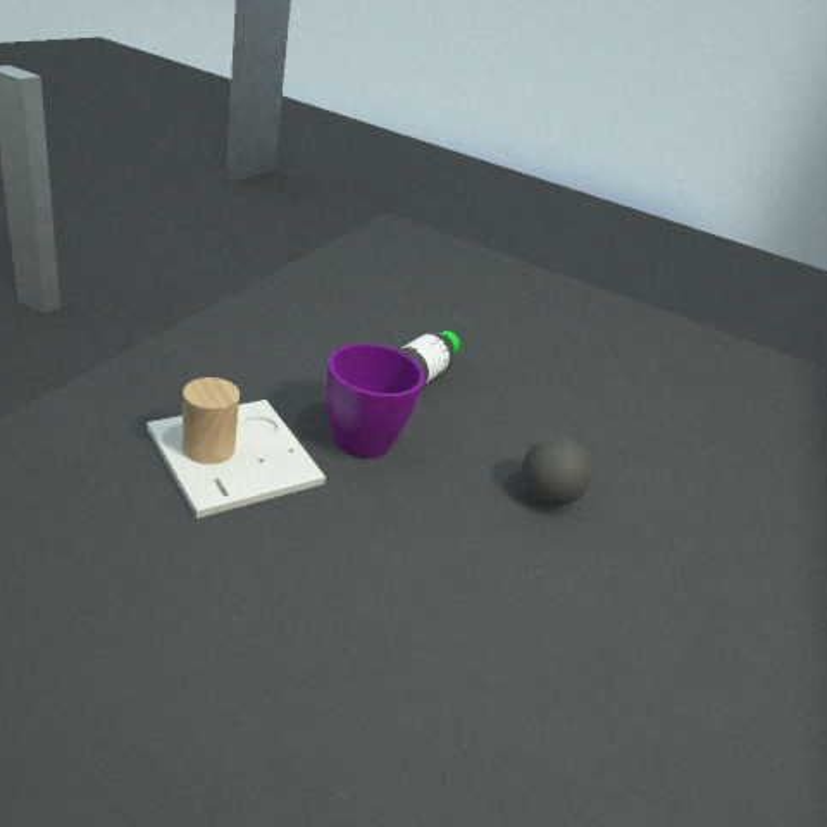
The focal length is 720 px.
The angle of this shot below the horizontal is 34 degrees.
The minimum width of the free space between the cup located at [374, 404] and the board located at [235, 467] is 3 centimeters.
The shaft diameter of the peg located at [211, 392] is 5 centimeters.
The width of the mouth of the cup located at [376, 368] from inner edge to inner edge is 8 centimeters.
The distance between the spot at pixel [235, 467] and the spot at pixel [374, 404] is 14 centimeters.
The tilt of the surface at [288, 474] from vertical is 90 degrees.
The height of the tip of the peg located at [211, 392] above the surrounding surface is 6 centimeters.
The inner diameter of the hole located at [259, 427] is 4 centimeters.
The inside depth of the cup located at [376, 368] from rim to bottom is 8 centimeters.
